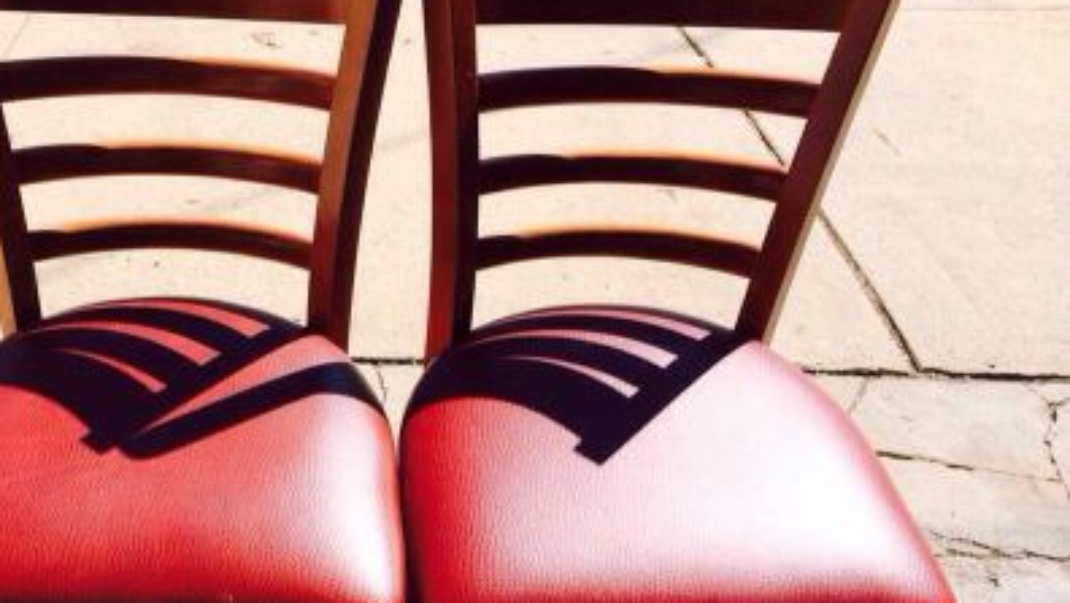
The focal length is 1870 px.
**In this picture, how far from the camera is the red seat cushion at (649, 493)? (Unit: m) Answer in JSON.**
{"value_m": 1.50}

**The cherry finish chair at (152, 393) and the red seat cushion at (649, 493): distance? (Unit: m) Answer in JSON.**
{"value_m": 0.42}

